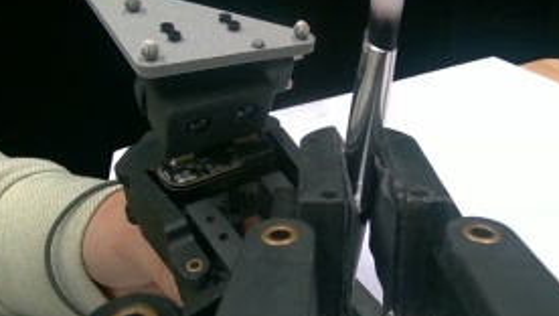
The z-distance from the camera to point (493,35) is 1303 millimeters.
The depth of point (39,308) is 257 millimeters.
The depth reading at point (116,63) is 1036 millimeters.
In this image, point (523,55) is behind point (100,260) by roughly 1134 millimeters.
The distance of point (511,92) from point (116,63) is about 859 millimeters.
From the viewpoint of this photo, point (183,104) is 159 millimeters away.
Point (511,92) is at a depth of 477 millimeters.
